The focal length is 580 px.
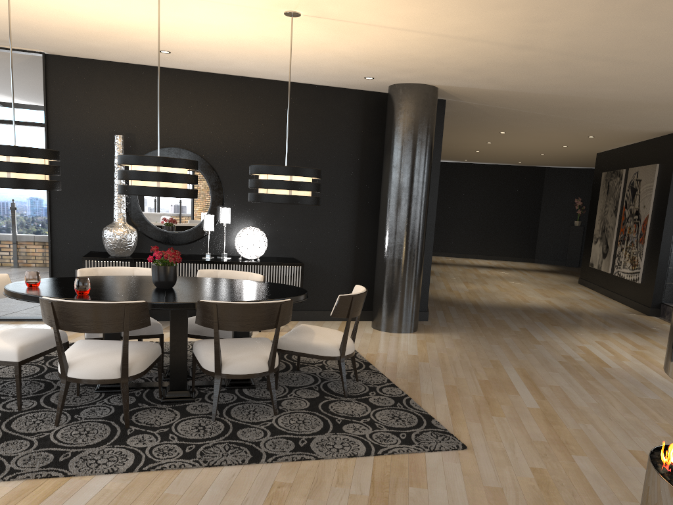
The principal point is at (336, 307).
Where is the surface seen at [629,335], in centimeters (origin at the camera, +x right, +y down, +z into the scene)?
(370, 35, 734)

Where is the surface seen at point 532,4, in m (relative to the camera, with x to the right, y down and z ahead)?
(1.22, -1.90, 3.62)

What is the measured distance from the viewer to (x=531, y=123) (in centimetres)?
850

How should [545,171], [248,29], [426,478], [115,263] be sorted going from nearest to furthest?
[426,478], [248,29], [115,263], [545,171]

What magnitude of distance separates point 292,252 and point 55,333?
12.2ft

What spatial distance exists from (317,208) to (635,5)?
395cm

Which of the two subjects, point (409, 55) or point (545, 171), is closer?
point (409, 55)

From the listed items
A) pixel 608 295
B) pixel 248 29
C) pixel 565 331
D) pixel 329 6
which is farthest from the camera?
pixel 608 295

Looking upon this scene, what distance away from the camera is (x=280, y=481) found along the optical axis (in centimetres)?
304

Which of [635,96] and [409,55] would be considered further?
[635,96]

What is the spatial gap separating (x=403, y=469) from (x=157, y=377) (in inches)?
87.8

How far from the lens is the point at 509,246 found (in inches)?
666

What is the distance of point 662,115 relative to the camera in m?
7.22

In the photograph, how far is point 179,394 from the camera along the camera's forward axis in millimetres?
4064

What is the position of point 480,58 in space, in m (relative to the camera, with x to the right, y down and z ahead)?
(1.25, -2.15, 5.01)

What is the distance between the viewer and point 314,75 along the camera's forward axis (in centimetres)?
612

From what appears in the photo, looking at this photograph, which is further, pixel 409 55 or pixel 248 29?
pixel 409 55

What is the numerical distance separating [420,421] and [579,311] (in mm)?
5951

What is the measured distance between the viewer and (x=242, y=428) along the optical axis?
3.66 metres

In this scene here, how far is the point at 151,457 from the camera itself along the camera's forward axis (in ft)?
10.5

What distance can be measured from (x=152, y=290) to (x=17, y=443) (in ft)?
4.27

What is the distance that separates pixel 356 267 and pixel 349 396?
2987 millimetres

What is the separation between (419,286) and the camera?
22.0ft
